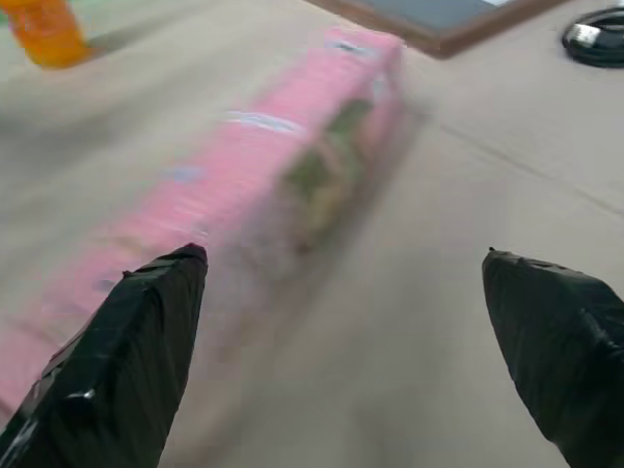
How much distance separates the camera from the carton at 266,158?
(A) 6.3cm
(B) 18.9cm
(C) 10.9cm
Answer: B
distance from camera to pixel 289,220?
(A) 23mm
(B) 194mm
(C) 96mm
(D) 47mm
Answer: B
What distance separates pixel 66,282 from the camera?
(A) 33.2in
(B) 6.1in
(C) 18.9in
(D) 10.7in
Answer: B
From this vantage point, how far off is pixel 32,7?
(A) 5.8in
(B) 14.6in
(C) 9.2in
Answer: B
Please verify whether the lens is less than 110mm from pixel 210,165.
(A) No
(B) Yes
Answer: A
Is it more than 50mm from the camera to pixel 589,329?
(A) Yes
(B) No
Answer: A
